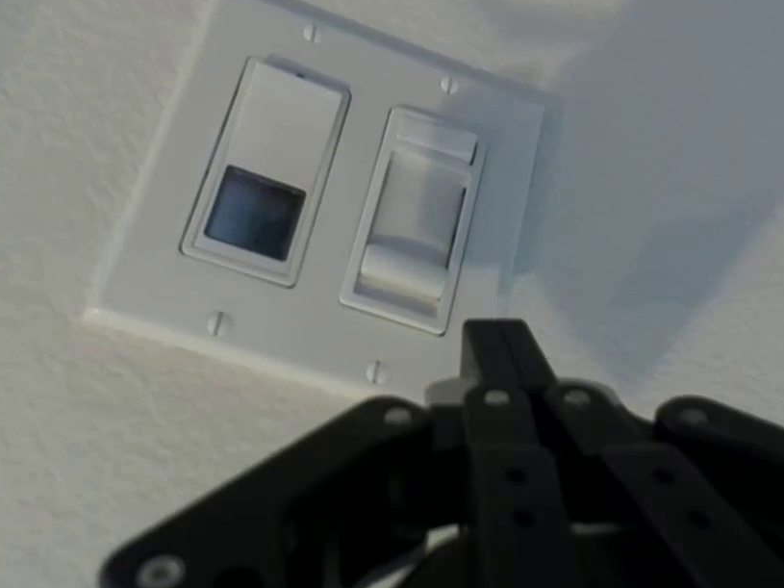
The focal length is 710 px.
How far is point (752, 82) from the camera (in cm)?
27.3
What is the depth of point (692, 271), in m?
0.242
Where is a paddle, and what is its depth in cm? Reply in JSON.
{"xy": [285, 125], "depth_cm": 21.2}
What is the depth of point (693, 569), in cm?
7.9
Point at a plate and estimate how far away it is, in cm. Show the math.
Position in the image: (357, 154)
Opposite edges: (153, 146), (511, 280)
Size in pixels = sqrt((511 - 153)**2 + (280 - 146)**2) = 382 px
True size ~ 11.4 cm
Distance = focal length * true size / size in pixels = 710 * 11.4 / 382 = 21.2 cm
